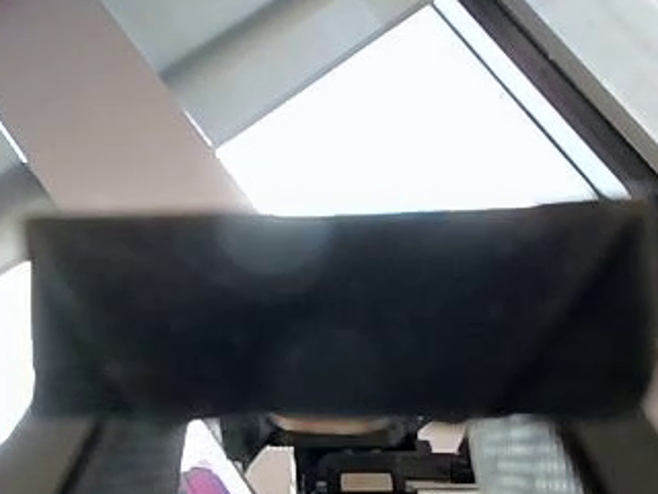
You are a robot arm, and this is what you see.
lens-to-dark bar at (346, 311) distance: 2.3 in
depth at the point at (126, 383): 2.4 in
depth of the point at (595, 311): 2.3 in
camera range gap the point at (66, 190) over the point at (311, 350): 76.3 in
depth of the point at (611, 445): 2.5 in
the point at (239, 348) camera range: 2.3 in
